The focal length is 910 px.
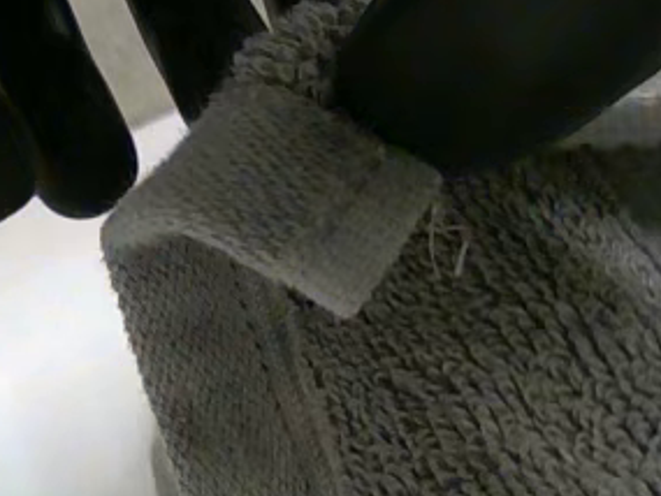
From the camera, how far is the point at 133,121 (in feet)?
1.838

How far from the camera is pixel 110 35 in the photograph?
21.29 inches

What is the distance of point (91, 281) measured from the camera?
0.397 metres

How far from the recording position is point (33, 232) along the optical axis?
46.8 centimetres

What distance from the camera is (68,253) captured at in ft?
1.411
